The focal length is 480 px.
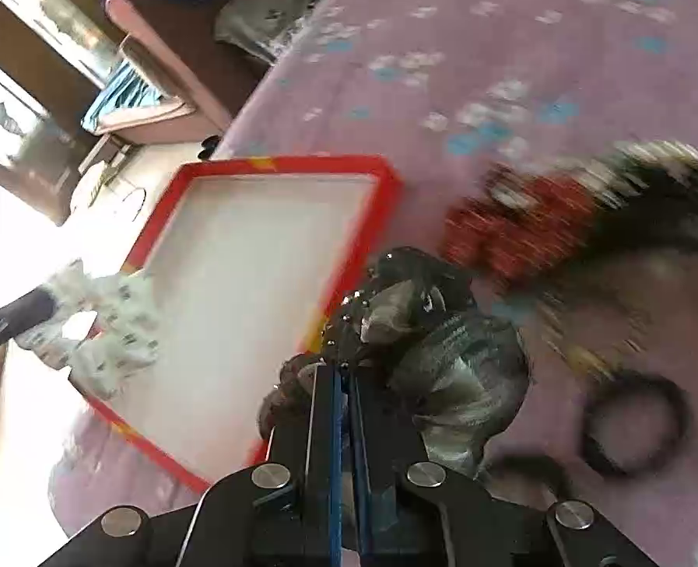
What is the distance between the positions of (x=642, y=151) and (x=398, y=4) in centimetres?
40.3

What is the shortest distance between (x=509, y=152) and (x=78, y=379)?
0.312 meters

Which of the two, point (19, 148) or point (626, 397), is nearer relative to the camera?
point (626, 397)

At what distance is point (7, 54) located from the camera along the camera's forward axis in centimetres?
248.4

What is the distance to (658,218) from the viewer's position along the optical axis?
210 mm

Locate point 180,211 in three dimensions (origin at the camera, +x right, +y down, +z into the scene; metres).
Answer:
(-0.182, -0.077, 0.489)

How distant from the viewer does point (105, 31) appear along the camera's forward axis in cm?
302.0

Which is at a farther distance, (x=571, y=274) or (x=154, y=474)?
(x=154, y=474)

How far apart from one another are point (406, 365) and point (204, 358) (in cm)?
28.1

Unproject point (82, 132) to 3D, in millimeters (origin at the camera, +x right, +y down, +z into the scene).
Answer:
(-2038, -1130, 3113)

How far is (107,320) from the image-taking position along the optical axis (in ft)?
0.797

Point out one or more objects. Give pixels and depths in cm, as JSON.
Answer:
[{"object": "grey scrunchie", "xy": [451, 340], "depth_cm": 12.0}]

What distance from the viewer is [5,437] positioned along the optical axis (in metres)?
2.200

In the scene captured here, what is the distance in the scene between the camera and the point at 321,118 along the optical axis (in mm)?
458

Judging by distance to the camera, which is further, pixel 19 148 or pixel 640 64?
pixel 19 148

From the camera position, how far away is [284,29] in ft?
4.971

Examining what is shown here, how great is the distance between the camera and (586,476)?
0.653 feet

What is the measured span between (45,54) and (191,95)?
1.970m
